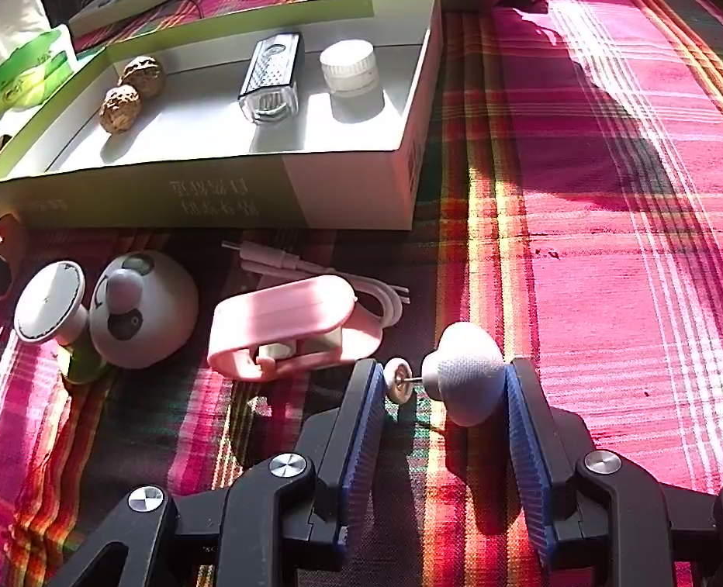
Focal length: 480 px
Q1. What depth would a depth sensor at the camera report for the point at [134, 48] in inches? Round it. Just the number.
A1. 11

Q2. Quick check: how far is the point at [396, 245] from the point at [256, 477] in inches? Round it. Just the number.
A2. 4

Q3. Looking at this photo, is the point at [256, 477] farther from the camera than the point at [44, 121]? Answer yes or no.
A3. No

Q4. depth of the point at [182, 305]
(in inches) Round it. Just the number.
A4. 6

